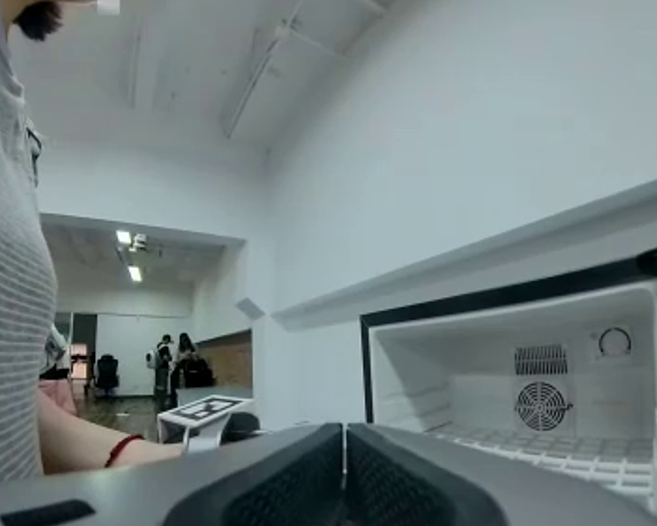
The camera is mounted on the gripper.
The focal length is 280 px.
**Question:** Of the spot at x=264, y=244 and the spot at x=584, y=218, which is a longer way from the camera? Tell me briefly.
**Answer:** I think the spot at x=264, y=244.

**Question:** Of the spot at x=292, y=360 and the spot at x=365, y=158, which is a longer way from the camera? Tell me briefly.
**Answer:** I think the spot at x=292, y=360.

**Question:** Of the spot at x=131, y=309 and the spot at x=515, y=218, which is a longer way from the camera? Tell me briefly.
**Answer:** I think the spot at x=131, y=309.

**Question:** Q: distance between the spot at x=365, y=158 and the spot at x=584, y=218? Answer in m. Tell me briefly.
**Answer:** approx 1.04m

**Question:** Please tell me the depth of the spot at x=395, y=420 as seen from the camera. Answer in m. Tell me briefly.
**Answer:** Maybe 0.41m.

